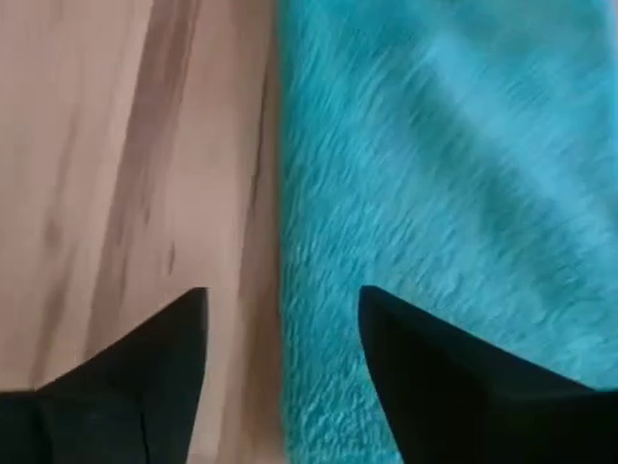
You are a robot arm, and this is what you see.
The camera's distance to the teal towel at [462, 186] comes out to 15.1 cm.
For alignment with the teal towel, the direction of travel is right.
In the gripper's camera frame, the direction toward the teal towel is up.
